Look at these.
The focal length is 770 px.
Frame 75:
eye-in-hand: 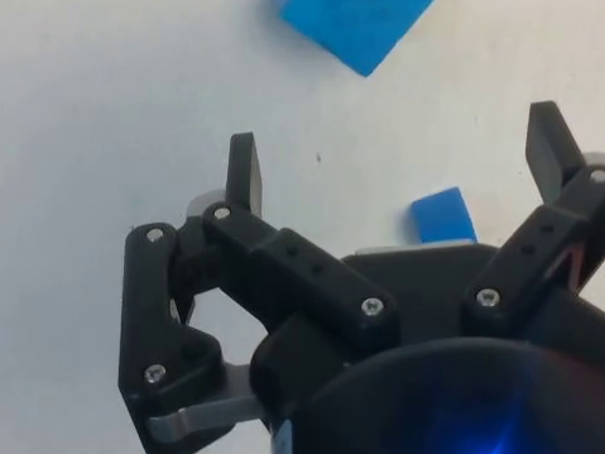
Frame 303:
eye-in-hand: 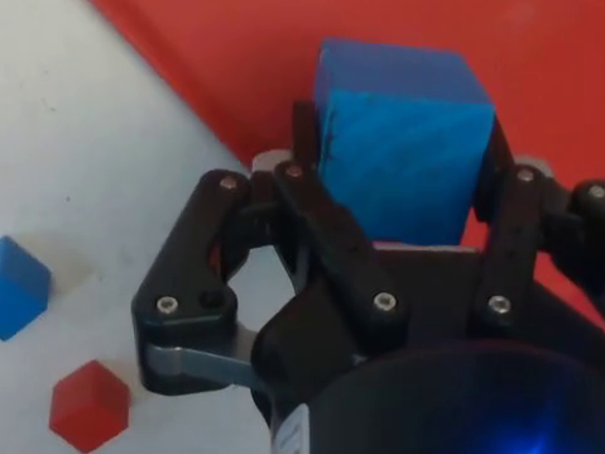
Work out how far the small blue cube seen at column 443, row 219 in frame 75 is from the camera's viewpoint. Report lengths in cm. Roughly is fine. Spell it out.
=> forty-two centimetres
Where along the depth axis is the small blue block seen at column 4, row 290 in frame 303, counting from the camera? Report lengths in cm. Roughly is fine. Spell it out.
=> thirty-three centimetres
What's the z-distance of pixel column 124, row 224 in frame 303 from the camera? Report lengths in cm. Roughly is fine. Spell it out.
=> thirty-six centimetres
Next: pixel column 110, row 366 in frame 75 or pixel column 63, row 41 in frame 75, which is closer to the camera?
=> pixel column 63, row 41 in frame 75
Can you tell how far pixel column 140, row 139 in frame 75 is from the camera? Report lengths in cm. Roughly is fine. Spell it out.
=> forty-one centimetres
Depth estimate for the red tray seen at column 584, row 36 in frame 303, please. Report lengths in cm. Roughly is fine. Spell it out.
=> thirty-four centimetres
